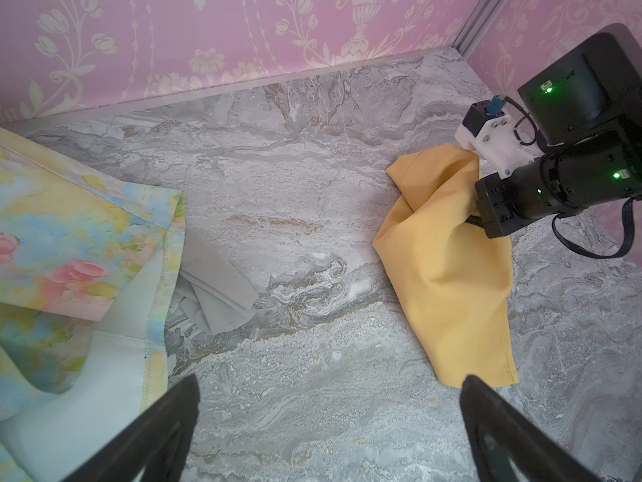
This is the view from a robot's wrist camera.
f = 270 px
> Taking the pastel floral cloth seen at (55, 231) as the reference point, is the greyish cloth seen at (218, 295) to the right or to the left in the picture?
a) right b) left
a
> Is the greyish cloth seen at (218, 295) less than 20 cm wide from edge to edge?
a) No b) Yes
b
